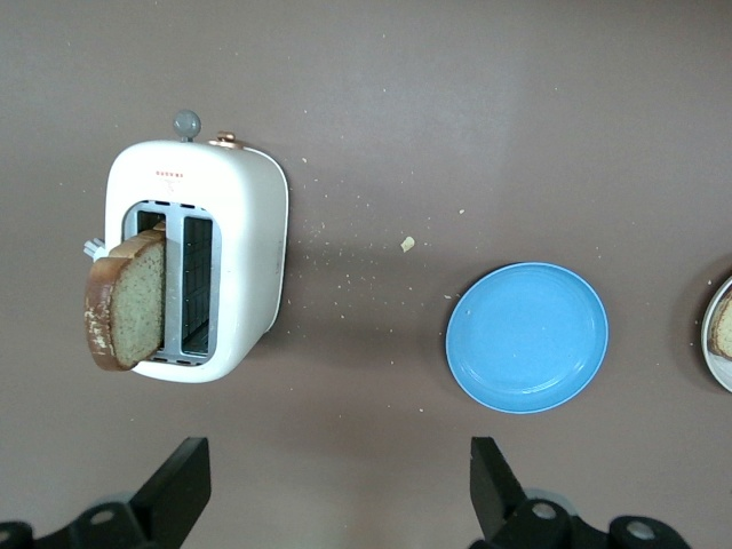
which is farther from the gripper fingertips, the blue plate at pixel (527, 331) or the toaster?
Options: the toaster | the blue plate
the blue plate
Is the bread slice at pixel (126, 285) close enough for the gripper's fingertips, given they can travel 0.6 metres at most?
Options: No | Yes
Yes
